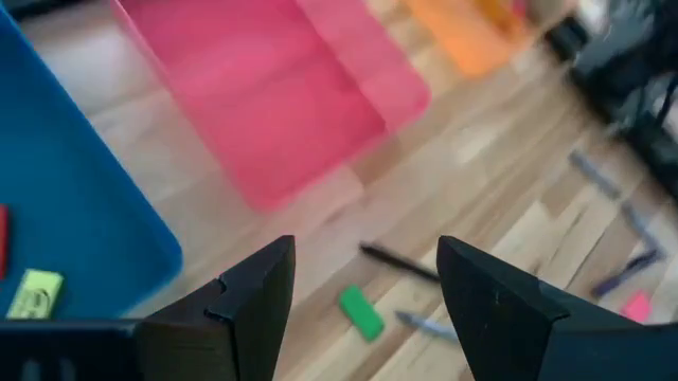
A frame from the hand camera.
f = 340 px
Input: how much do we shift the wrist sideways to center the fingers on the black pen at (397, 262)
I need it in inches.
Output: right: 1.7 inches
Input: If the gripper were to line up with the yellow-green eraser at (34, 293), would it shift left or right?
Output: left
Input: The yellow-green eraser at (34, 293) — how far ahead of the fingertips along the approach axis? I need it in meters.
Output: 0.094 meters
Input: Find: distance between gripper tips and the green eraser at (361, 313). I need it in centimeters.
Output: 20.7 centimeters
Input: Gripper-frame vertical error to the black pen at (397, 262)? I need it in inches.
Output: down: 4.6 inches
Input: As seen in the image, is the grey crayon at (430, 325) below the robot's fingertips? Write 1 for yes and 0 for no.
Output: 1
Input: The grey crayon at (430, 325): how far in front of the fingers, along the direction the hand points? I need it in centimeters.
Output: 15.8 centimeters
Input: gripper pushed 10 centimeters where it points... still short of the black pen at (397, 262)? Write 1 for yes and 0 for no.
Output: 1
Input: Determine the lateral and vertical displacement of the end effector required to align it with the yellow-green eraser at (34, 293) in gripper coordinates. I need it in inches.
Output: left: 8.5 inches / down: 3.4 inches
